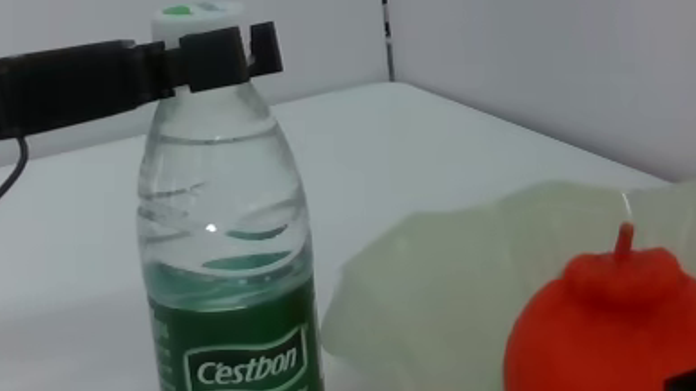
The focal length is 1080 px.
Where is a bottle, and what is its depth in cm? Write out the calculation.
Position in the image: (221, 221)
Edges: (151, 309), (313, 289)
Size in the image = sqrt((313 - 151)^2 + (309 - 289)^2) = 163 px
True size ≈ 5.7 cm
Distance from the camera = focal length * true size / size in the image = 1080 * 5.7 / 163 = 37.8 cm
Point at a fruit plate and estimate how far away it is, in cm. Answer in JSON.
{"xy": [429, 302], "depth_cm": 46.9}
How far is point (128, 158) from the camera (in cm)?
81.1
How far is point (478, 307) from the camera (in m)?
0.48
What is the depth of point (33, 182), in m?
0.78
